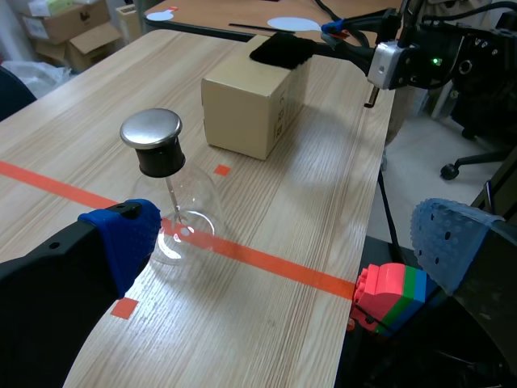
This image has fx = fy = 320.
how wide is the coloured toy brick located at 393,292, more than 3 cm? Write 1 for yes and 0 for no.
1
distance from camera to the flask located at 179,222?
About 31.3 cm.
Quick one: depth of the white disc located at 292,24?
About 81.3 cm.
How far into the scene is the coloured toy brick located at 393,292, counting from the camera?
About 27.4 cm.
